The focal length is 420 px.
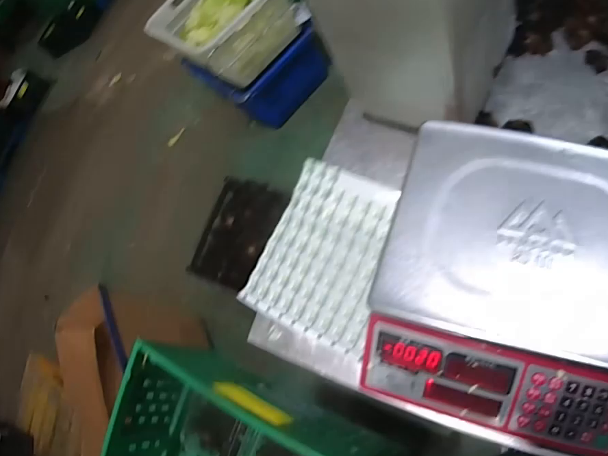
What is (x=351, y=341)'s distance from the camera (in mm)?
487

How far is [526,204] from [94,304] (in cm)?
121.2

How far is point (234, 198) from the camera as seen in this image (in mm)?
1285

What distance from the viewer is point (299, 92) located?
4.869 ft

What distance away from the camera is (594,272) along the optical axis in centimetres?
31.0

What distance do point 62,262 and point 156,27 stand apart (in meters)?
1.179

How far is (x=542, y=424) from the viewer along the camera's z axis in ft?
1.081

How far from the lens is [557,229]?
1.115 feet

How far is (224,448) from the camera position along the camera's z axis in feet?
1.995

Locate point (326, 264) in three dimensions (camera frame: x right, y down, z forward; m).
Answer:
(0.029, 0.047, 0.540)

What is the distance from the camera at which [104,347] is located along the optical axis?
1.134 m

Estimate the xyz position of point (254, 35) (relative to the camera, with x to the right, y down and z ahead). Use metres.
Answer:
(-0.180, -0.649, 1.314)

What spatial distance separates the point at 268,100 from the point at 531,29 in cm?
103.0

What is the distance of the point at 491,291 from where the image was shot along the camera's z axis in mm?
352

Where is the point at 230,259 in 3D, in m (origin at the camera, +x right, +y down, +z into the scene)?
(-0.213, 0.089, 1.202)

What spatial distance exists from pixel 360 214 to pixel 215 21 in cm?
111.3

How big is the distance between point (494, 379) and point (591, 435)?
4.84 inches
